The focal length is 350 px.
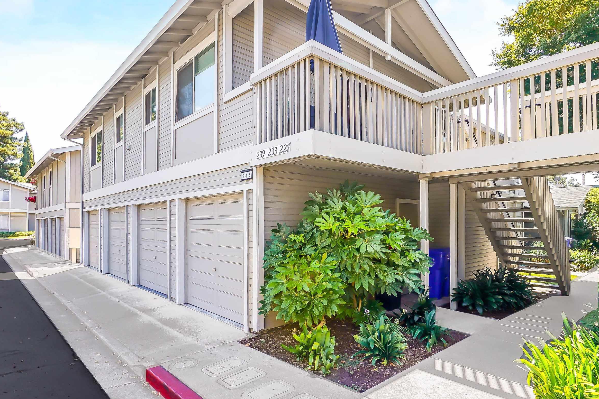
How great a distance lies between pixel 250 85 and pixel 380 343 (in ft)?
12.6

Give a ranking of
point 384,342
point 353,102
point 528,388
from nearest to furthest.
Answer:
point 528,388, point 384,342, point 353,102

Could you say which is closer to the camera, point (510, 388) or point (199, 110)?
point (510, 388)

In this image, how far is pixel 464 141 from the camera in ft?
17.9

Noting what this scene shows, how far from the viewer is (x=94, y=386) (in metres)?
3.93

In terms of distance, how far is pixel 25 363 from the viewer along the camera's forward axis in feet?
15.3

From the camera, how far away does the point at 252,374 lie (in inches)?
148

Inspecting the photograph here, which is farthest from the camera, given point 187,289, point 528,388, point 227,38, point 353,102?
point 187,289

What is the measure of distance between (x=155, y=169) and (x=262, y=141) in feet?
14.1

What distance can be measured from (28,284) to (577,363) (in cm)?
1233

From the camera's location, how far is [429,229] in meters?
7.76

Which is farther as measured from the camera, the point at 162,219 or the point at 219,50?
the point at 162,219

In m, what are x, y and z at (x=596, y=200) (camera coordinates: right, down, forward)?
(12.37, 0.02, 13.40)

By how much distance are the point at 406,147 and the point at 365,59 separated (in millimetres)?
2939

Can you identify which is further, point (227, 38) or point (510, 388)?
point (227, 38)

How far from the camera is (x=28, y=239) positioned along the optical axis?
107 feet

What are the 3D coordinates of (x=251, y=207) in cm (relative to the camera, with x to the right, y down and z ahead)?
(-68, 11, 508)

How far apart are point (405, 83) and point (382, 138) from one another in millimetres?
4299

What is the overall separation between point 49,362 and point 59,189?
606 inches

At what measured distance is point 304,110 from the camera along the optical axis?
13.4 feet

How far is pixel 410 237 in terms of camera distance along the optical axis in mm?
4507

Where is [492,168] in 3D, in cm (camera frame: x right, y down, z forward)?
(284, -45, 486)

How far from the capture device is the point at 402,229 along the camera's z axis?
4429 millimetres
